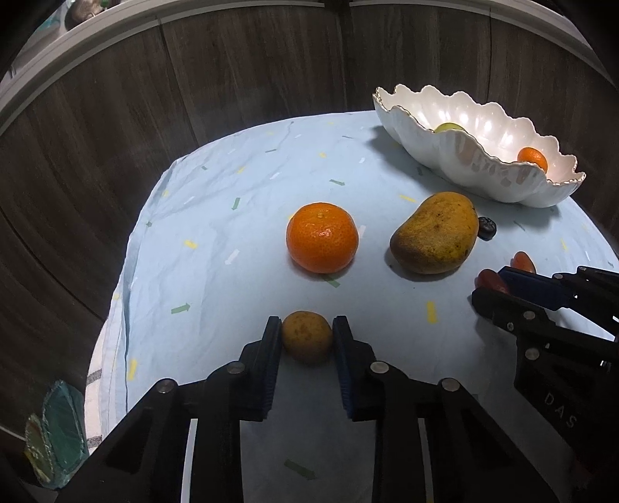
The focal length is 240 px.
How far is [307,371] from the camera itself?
0.113m

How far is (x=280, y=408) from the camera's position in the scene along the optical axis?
101 millimetres

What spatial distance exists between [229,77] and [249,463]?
0.528 metres

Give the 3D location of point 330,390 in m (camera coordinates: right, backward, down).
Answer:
(0.012, -0.105, 0.063)

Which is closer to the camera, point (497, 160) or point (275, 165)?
point (497, 160)

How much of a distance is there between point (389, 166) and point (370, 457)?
9.82 inches

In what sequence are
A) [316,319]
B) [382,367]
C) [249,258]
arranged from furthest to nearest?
[249,258] → [316,319] → [382,367]

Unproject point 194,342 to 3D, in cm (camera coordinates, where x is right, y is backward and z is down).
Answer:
(-6.8, -12.7, 4.8)

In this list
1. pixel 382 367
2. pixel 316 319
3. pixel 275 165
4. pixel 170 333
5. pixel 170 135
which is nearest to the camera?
pixel 382 367

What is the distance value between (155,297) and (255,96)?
1.454ft

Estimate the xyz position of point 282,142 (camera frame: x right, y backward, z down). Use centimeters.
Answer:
(-3.2, -29.4, -16.4)

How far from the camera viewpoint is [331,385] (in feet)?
0.351

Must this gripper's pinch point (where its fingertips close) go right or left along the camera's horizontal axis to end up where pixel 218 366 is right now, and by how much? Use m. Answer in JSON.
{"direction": "left", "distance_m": 0.049}

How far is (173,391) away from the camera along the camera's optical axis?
0.062m

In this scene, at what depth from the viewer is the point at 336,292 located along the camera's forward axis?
141 mm

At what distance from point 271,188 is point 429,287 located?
0.165 metres

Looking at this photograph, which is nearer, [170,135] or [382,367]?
[382,367]

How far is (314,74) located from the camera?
0.444 meters

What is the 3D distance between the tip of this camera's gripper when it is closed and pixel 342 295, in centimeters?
2.8

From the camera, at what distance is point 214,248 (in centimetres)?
17.5

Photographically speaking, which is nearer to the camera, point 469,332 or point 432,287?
point 469,332

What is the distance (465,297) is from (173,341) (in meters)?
0.187

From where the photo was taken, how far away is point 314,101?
19.57 inches

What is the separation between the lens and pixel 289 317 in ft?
0.370

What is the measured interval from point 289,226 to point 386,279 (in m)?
0.069

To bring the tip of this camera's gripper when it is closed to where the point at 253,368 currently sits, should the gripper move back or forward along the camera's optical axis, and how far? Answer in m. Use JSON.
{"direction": "back", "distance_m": 0.050}

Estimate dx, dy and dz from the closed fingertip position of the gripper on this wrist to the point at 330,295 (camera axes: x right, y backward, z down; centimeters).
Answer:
(1.5, -1.0, -1.5)
